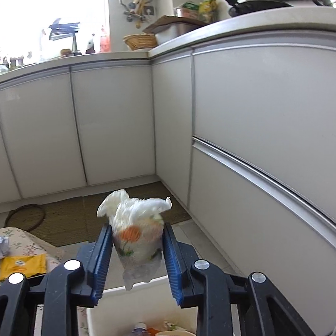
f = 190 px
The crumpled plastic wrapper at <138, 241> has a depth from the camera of 9.8 centimeters.
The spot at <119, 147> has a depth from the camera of 97.4 centimeters.
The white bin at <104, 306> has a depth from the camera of 27.4 centimeters.
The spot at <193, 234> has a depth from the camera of 79.0 centimeters.
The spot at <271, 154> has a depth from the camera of 38.3 centimeters.
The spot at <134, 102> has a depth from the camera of 91.9 centimeters.
